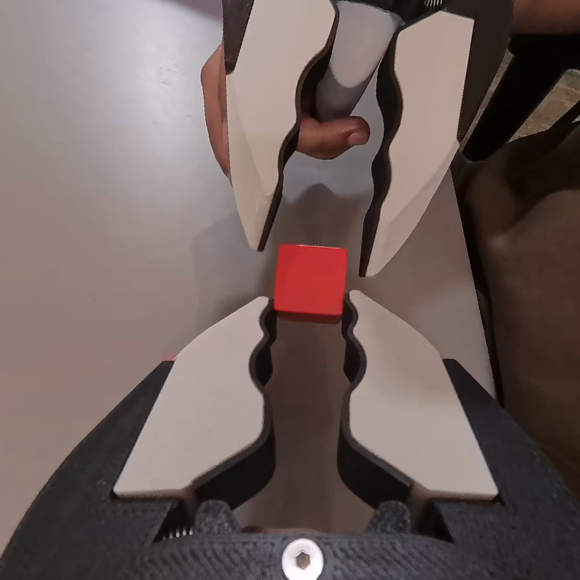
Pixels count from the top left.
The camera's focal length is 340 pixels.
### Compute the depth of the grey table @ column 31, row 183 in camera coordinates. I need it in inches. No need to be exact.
8 in

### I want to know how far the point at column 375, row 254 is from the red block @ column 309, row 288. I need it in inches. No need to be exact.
1 in

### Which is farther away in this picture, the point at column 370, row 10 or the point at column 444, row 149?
the point at column 370, row 10

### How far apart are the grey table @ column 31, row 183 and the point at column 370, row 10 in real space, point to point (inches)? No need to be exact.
7 in

